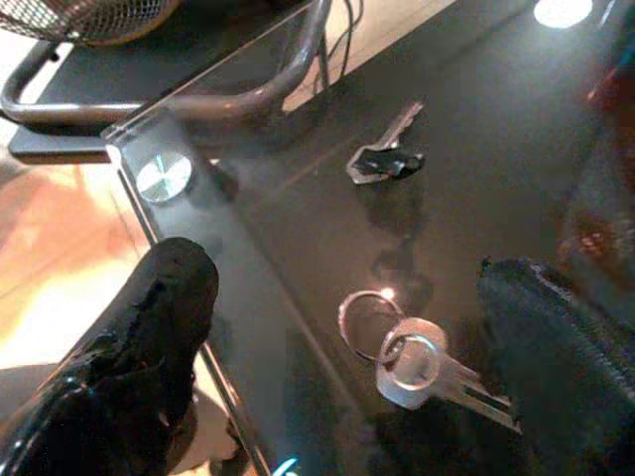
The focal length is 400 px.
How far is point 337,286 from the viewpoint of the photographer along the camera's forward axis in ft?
0.488

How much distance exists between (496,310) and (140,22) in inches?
17.89

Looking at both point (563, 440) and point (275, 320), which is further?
point (275, 320)

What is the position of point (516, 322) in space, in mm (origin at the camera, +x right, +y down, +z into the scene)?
(43, 19, 85)

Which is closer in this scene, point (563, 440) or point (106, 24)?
point (563, 440)

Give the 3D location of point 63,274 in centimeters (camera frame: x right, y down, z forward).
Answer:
(-58.4, 9.2, 92.1)

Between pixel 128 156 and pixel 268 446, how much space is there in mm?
154

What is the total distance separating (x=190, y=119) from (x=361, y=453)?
172 mm

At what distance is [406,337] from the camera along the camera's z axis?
0.129 meters

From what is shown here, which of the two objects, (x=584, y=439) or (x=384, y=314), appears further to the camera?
(x=384, y=314)

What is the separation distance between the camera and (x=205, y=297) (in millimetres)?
92

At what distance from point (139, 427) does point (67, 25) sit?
48.5cm

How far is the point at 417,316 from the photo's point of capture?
13.5 cm

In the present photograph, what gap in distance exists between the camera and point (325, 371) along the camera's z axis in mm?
137

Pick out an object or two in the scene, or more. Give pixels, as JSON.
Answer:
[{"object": "thin metal ring", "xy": [396, 347]}]

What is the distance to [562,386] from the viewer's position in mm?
71

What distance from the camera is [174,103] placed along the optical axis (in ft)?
0.703

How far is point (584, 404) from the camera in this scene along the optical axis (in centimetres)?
6.6
